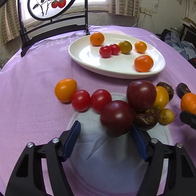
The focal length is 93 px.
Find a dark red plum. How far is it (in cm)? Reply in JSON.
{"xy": [117, 118], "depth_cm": 9.2}
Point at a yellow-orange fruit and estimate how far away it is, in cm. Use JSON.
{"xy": [161, 98], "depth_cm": 11.9}
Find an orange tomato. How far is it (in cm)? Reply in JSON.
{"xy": [65, 90], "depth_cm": 12.6}
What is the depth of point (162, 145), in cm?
6.4
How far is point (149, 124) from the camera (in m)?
0.10
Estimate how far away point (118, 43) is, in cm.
27.7
